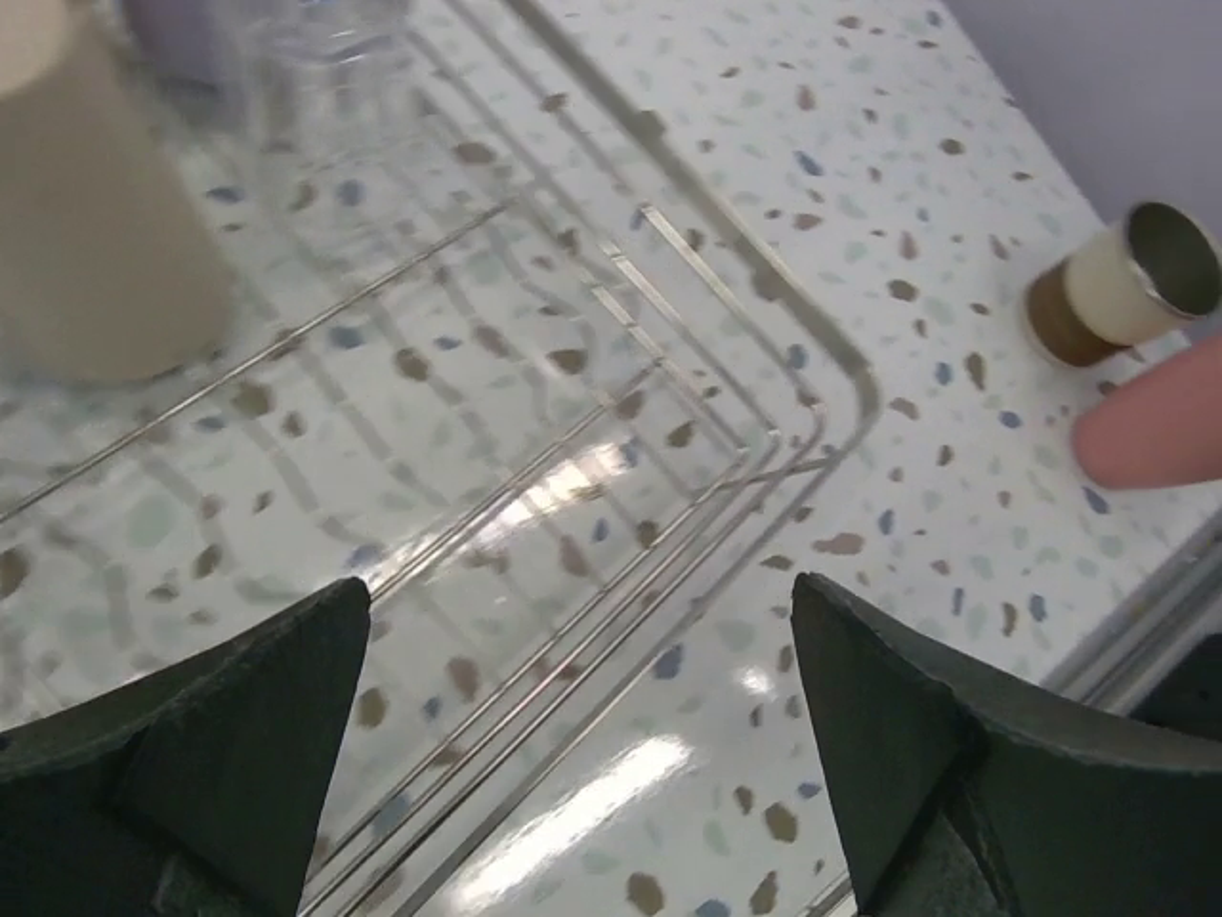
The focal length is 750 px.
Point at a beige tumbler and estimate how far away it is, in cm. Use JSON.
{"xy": [111, 268], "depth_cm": 24.1}
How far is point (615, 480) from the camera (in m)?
0.37
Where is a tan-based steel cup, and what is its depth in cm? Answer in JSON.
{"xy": [1127, 258], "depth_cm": 40.3}
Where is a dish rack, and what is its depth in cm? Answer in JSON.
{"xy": [524, 390], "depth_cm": 36.8}
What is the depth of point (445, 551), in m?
0.33
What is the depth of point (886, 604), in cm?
39.0
